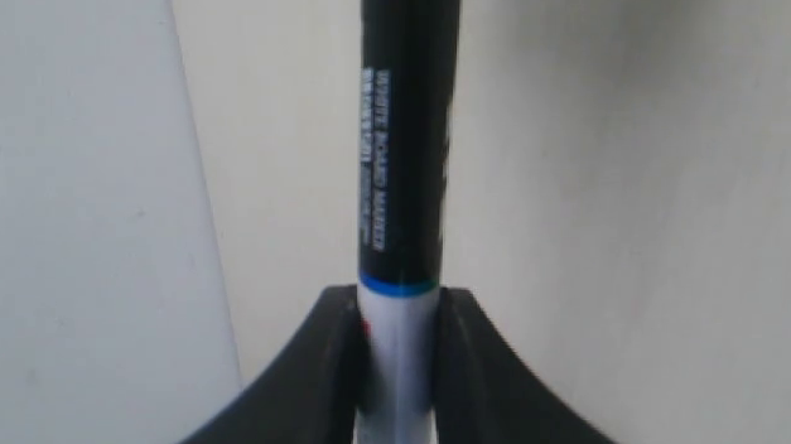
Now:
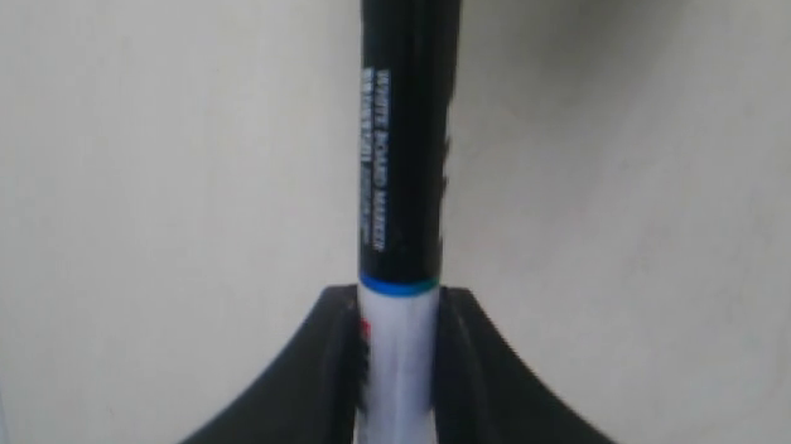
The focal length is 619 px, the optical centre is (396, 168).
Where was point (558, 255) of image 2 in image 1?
[755, 26]
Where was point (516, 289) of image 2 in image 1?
[710, 92]
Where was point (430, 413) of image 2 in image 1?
moved
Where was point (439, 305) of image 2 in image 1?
on the gripper
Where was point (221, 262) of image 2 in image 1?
hidden
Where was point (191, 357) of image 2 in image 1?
hidden
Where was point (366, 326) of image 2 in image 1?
moved
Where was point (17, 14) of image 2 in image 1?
[222, 4]
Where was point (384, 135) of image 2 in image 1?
moved
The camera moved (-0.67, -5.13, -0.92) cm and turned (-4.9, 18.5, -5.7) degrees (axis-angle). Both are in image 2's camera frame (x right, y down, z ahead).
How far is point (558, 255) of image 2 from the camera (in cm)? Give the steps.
In image 1: (755, 26)
Lens distortion: small
With the camera's turn undone = (755, 26) rotated by (4.9, -18.5, 5.7) degrees = (541, 13)
Shift in y = 13 - 255 = -242 px
Pixels from centre = 13 - 168 = -155 px
Depth = (focal length * move down - pixels from centre * move ahead) / shift = (619 * (-5.13) - (-155) * (-0.92)) / (-242) = (-3175.47 - 142.6) / (-242) = -3318.07 / (-242) = 13.7 cm
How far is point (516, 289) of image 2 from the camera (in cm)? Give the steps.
In image 1: (710, 92)
Lens distortion: small
With the camera's turn undone = (710, 92) rotated by (4.9, -18.5, 5.7) degrees = (497, 67)
Shift in y = 67 - 289 = -222 px
Pixels from centre = 67 - 168 = -101 px
Depth = (focal length * move down - pixels from centre * move ahead) / shift = (619 * (-5.13) - (-101) * (-0.92)) / (-222) = (-3175.47 - 92.92) / (-222) = -3268.39 / (-222) = 14.7 cm
